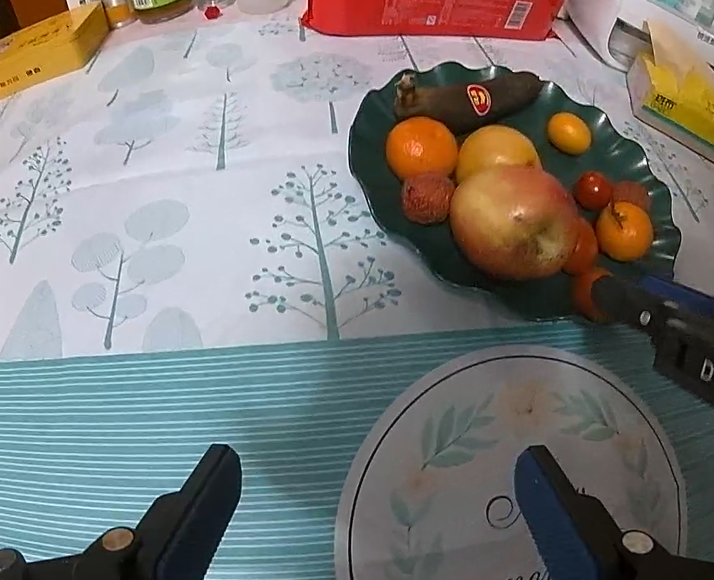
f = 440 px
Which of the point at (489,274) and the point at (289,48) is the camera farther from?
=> point at (289,48)
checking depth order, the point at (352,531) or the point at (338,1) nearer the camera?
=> point at (352,531)
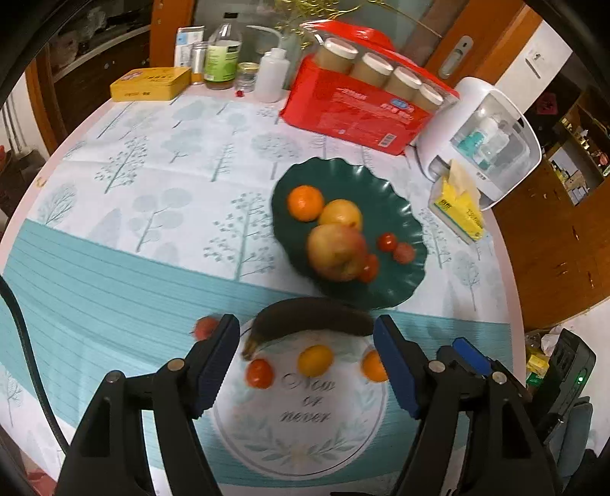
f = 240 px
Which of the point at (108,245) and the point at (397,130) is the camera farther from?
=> point at (397,130)
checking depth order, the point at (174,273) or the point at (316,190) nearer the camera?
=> point at (174,273)
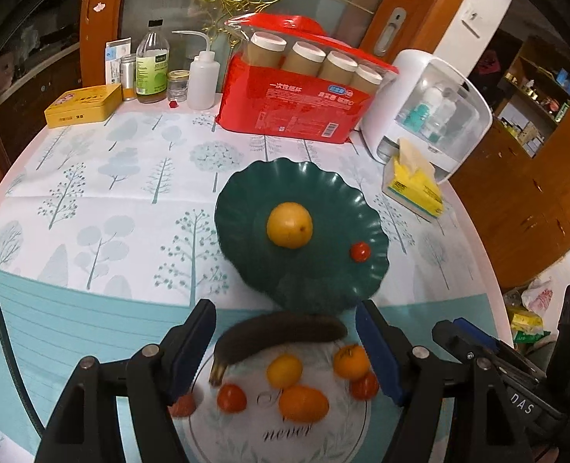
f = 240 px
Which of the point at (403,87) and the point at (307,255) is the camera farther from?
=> point at (403,87)
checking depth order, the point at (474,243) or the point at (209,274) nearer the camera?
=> point at (209,274)
